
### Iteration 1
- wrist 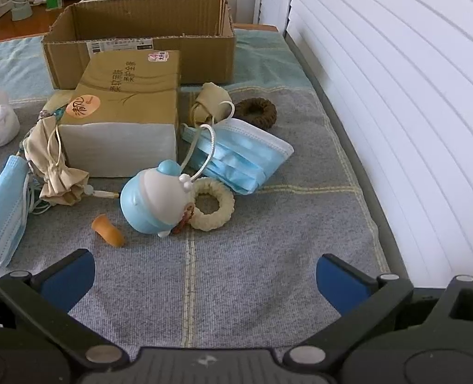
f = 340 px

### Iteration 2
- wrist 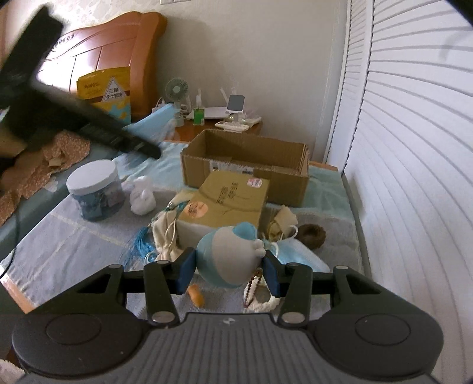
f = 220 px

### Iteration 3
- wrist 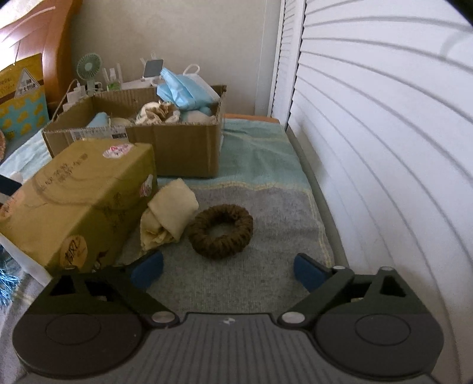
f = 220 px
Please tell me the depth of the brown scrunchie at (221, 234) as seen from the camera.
0.156 meters

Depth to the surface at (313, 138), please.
0.278 meters

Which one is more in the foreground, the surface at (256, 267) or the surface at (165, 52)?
the surface at (256, 267)

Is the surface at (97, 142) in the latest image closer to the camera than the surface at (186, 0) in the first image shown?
yes

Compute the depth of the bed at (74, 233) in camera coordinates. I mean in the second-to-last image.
0.303 meters

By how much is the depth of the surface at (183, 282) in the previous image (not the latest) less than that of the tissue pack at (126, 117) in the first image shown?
0.155 meters

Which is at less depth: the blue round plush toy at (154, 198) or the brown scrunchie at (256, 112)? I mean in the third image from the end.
the blue round plush toy

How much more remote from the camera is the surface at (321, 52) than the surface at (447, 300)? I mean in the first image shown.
0.356 meters

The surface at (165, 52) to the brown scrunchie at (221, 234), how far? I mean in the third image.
0.885 meters

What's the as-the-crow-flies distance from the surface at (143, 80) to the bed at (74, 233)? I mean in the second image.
0.808 meters

